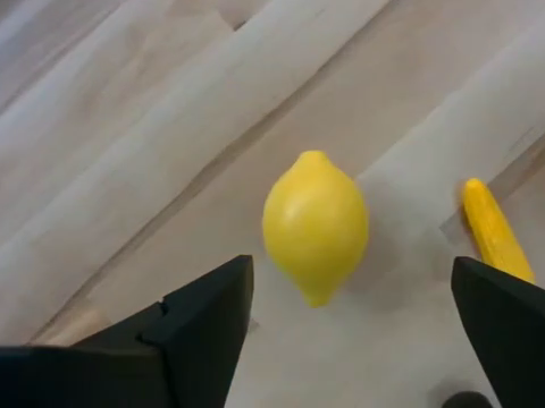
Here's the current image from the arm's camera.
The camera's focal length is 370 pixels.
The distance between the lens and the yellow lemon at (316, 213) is 14 centimetres.
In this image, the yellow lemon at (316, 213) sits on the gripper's left.
